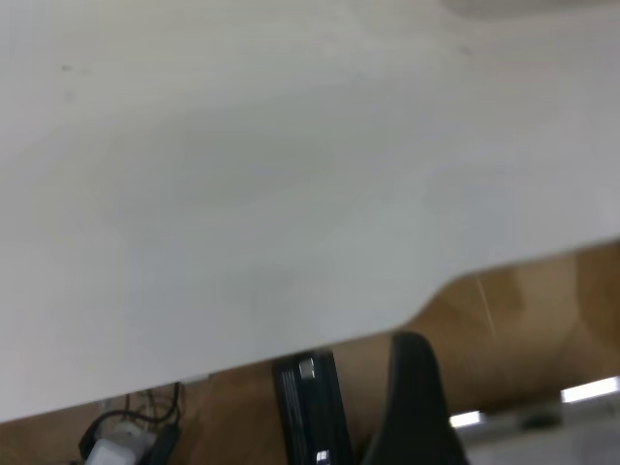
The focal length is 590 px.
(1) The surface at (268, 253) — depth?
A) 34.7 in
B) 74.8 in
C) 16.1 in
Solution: C
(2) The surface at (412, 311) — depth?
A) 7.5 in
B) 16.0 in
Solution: B
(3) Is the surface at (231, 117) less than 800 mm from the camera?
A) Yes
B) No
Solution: A
